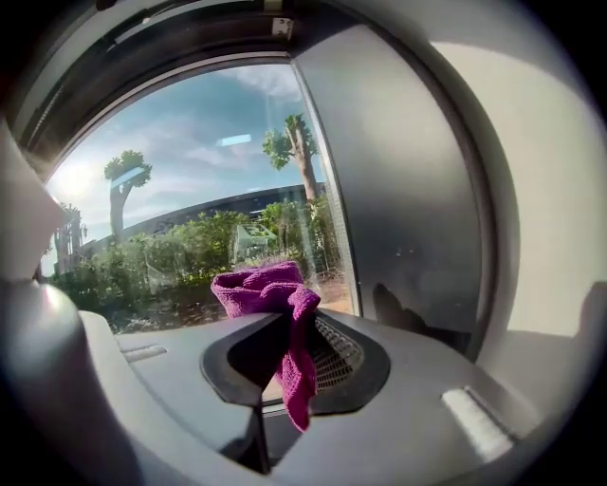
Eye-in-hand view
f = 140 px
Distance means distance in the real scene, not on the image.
The estimated distance from point (x=342, y=195) to point (x=393, y=180) is 6.3 centimeters.
The distance between the lens and point (x=383, y=319) is 12.3 centimeters.
In camera coordinates, the purple cloth located at (x=274, y=294) has a depth of 10.0 centimeters.
Along the optical axis, point (x=342, y=195) lies beyond point (x=393, y=180) by 5.9 centimeters.
Seen from the camera, point (x=372, y=272) lies at a depth of 13.1 centimeters.
The distance from the camera to point (x=321, y=324) exceeds that to point (x=350, y=360) by 2.6 centimeters.
Looking through the camera, point (x=349, y=272) is about 16.1 centimeters away.
